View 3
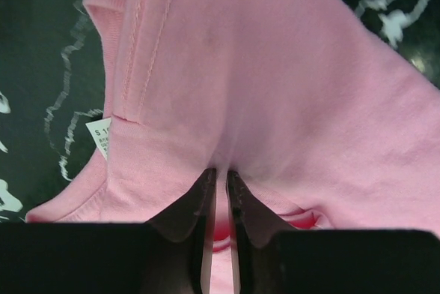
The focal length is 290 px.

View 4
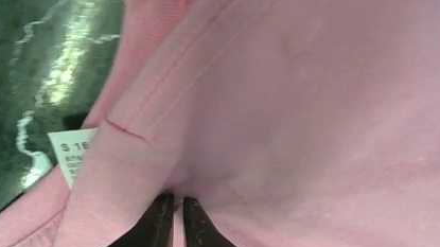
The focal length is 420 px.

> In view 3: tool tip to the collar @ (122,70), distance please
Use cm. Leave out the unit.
6.9
